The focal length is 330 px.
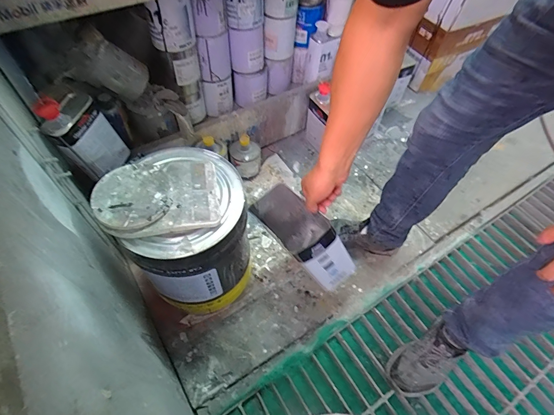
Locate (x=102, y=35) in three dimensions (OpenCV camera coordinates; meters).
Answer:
(-0.397, -0.392, 0.740)

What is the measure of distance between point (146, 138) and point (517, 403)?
1.241 m

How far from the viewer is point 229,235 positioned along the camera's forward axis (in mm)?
618

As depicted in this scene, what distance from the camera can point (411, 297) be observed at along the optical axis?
97.7cm

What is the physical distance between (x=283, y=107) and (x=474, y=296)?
2.721 feet

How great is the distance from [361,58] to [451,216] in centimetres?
86.5

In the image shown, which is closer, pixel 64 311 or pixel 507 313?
pixel 64 311

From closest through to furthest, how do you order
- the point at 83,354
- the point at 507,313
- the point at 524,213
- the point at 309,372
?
the point at 83,354, the point at 507,313, the point at 309,372, the point at 524,213

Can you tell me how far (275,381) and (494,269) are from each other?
750 millimetres

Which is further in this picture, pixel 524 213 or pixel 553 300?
pixel 524 213

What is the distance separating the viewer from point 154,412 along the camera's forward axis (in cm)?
48.1

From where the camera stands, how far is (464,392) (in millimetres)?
832

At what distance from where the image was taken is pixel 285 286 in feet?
3.160

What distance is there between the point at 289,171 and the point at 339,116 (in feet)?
2.402

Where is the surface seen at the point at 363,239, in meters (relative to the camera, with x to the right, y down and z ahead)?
(0.254, 0.094, 0.961)

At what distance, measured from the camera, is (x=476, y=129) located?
0.560 m

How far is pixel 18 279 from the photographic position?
0.917 feet

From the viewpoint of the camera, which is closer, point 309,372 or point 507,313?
point 507,313

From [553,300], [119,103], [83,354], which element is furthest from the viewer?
[119,103]

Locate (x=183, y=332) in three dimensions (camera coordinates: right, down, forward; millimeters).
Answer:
(-247, 332, 864)

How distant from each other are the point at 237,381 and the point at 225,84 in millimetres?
880

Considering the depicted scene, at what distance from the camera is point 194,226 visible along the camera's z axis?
0.600 metres

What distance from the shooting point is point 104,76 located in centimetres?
80.3
